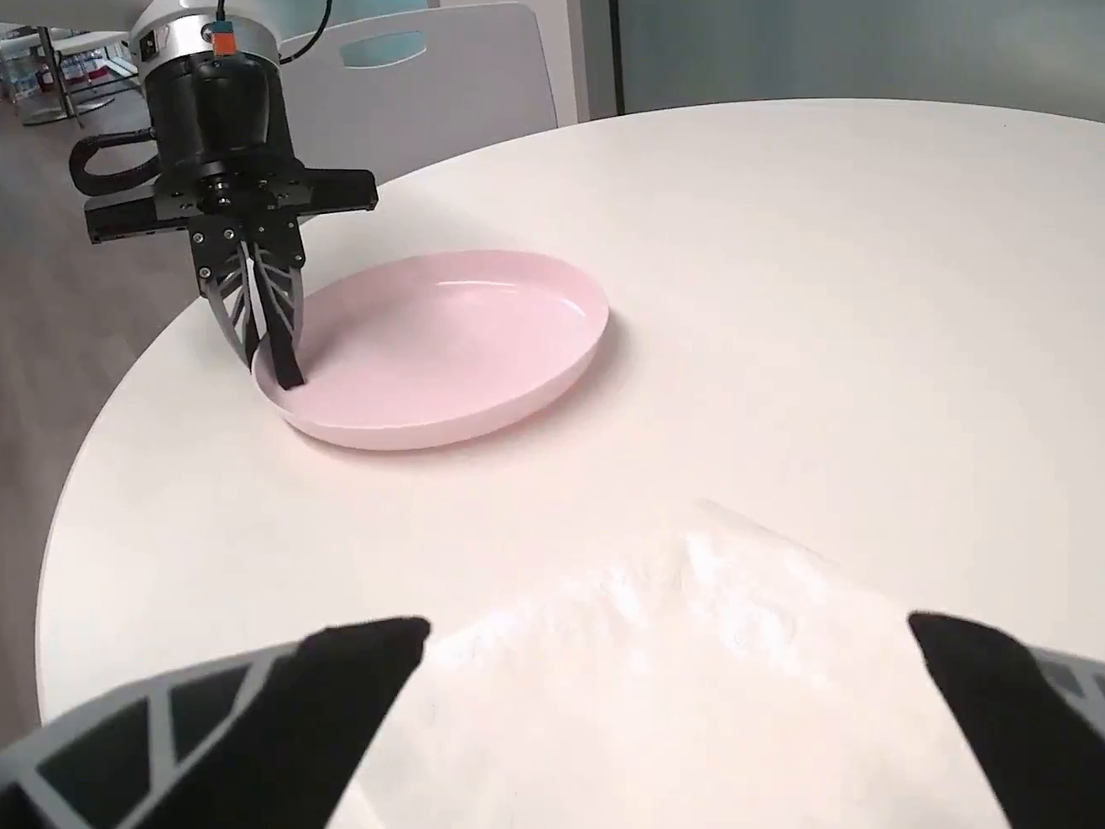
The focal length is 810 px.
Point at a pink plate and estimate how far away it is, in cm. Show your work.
Pixel: (436, 349)
Endpoints: (259, 386), (607, 313)
Span in the image = sqrt((607 - 259)**2 + (386 - 313)**2) = 356 px
Physical span ~ 18.9 cm
Distance = focal length * physical span / span in the image = 810 * 18.9 / 356 = 43.0 cm
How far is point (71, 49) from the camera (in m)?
4.20
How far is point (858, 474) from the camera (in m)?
0.35
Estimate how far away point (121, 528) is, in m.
0.34
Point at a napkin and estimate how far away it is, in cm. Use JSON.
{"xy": [682, 794], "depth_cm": 23.0}
